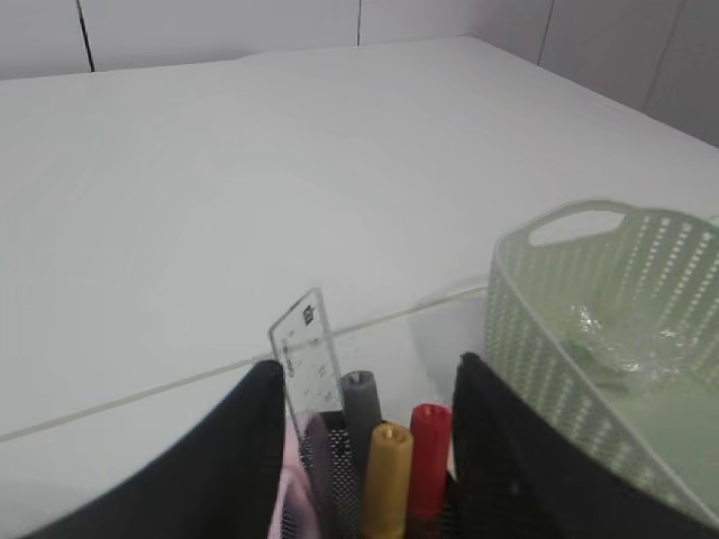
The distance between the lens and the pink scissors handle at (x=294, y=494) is 6.3in.
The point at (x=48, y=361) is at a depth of 13.5in.
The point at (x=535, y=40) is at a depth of 40.7in.
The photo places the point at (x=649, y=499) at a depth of 2.7in.
